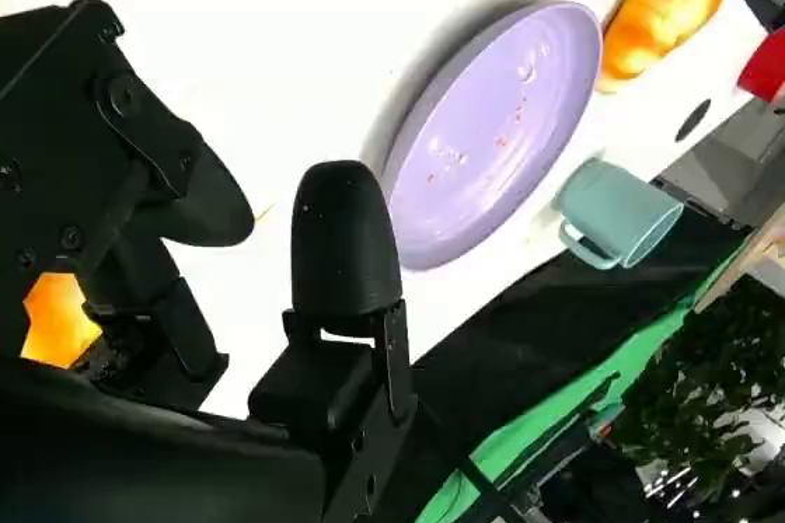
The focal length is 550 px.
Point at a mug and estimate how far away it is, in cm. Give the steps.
Pixel: (610, 215)
Edge pixels: (559, 189), (656, 245)
Apparent span = √((656 - 559)² + (245 - 189)²) = 112 px
Real span ≈ 11.8 cm
Depth = focal length · real span / apparent span = 550 · 11.8 / 112 = 57.9 cm
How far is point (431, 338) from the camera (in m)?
0.589
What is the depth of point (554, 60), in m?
0.369
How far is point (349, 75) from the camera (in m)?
0.268
